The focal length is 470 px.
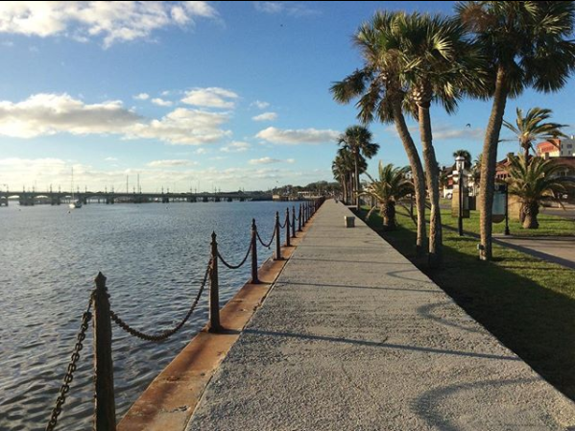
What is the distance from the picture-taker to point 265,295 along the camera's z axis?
7.46m

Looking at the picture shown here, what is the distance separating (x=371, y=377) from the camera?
13.1 ft

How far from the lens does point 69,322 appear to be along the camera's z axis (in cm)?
912

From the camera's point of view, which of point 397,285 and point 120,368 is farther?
point 397,285

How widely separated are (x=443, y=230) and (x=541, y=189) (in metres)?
4.55

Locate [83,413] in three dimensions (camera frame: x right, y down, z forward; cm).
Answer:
(-216, 209, 493)

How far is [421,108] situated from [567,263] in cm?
543

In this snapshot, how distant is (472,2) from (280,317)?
9.48 m

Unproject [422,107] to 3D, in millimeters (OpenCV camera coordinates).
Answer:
(3480, -2763, 11977)

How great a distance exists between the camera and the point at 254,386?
3.87 metres

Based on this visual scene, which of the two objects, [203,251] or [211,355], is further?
[203,251]

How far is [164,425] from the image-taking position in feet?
10.9

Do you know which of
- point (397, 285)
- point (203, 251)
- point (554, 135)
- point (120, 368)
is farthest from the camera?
point (554, 135)

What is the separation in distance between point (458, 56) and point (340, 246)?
19.5ft

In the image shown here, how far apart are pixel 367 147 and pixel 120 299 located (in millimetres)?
48604

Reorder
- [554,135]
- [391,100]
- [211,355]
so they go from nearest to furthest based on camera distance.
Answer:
[211,355] < [391,100] < [554,135]

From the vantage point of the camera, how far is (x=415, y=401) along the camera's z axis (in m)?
3.56

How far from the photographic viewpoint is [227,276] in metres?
13.0

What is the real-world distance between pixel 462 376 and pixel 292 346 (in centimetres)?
168

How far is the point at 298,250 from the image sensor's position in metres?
13.0

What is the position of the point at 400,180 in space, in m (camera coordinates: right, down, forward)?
(5.46, -1.67, 22.47)

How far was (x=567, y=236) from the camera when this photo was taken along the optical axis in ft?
59.1

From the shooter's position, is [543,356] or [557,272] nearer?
[543,356]
